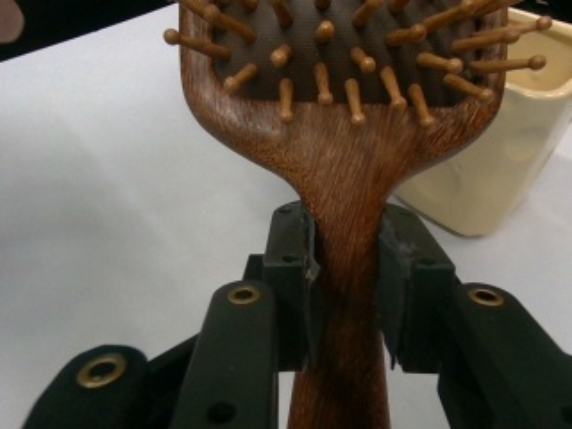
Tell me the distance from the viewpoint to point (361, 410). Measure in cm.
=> About 8.0 cm.
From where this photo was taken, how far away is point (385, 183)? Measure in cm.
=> About 7.8 cm.
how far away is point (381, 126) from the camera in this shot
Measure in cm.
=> About 7.7 cm.
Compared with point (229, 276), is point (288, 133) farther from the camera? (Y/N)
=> N.
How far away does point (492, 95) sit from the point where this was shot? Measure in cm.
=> About 7.7 cm.
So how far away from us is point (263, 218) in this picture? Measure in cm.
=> About 27.0 cm.
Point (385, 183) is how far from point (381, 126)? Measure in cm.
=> About 1.1 cm.
